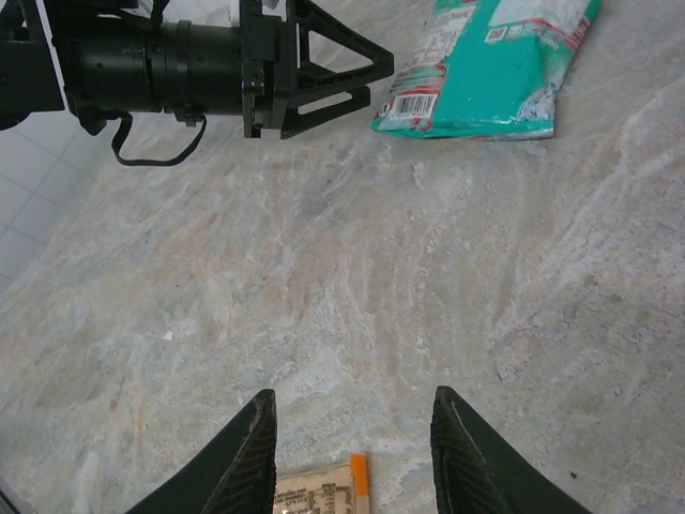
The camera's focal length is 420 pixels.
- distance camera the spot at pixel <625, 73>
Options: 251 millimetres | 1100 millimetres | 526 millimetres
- 251 millimetres
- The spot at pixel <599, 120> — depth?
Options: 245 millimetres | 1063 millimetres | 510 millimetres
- 245 millimetres
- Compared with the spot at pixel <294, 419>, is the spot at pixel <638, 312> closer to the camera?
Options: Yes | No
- Yes
